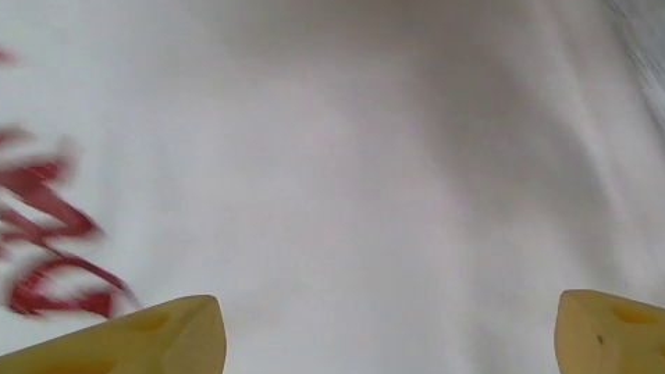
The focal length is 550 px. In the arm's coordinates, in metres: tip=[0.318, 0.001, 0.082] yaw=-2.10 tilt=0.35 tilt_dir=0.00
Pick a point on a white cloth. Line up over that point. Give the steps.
White cloth: pixel (301, 7)
Going straight down, the gripper lands at: (429, 198)
Offset right in the picture ≈ -0.037 m
Offset up in the picture ≈ 0.057 m
Picture right, in the arm's axes = (cos(yaw), sin(yaw)) = (cos(-2.10), sin(-2.10)) = (-0.505, -0.863)
Picture up, in the arm's axes = (-sin(yaw), cos(yaw)) = (0.863, -0.505)
Move = offset right · picture right + offset up · picture up = -0.037 · (-0.505, -0.863) + 0.057 · (0.863, -0.505) = (0.068, 0.003) m
Target = tip + move = (0.318, 0.001) + (0.068, 0.003) = (0.386, 0.004) m
Length of the move = √(0.068² + 0.003²) = 0.068 m
Lined up to begin with (within 0.02 m)? 0.068 ≥ 0.02, so no
